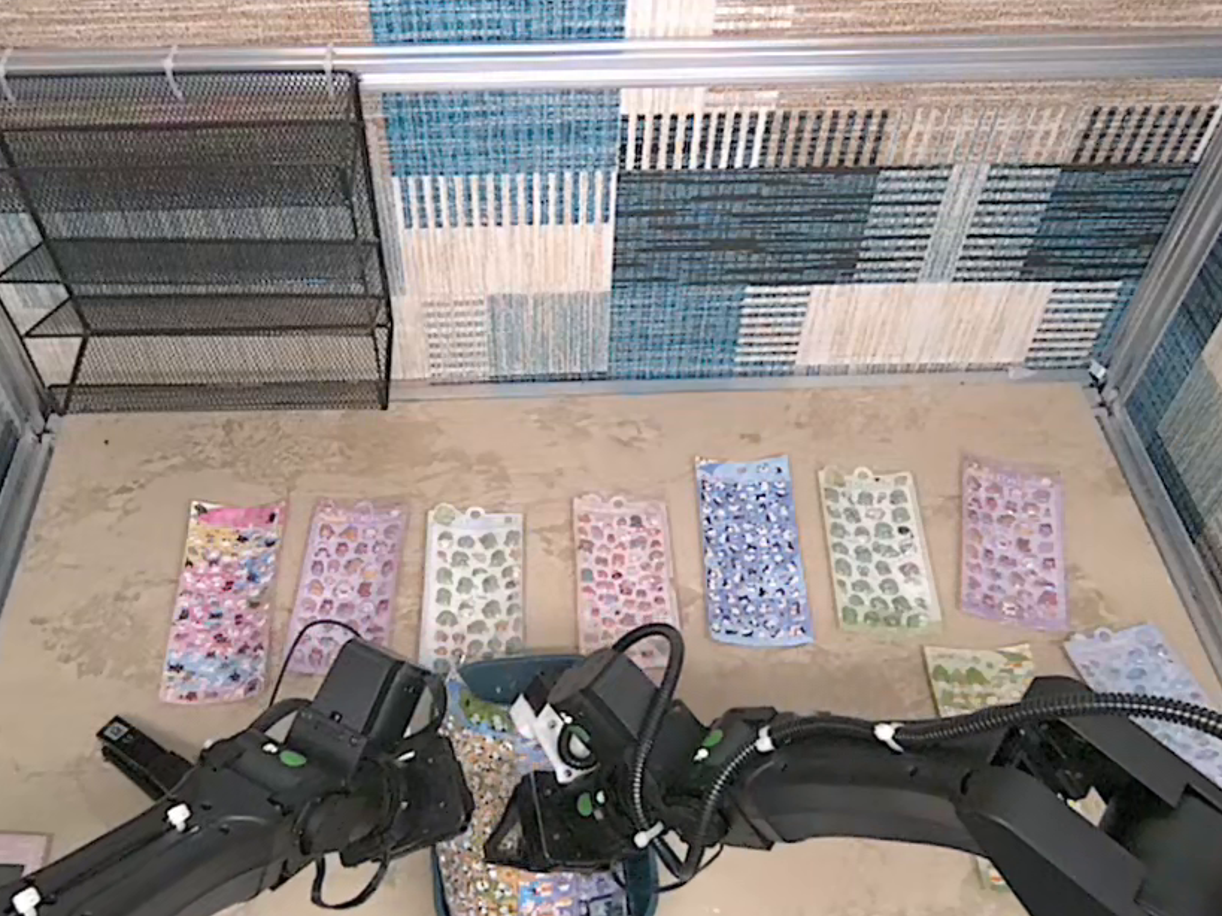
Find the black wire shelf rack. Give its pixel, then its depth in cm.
(145, 240), 112.1 cm
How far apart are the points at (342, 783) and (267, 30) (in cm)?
64.3
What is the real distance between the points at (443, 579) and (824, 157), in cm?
53.6
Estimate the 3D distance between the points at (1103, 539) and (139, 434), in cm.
98.3
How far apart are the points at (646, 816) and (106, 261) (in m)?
0.777
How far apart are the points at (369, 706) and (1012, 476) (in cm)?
75.5
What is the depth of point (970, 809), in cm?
50.7
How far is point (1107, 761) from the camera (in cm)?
51.6
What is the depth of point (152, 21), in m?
0.937
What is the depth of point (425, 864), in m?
0.826
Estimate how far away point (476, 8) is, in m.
0.939
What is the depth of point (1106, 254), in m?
1.160
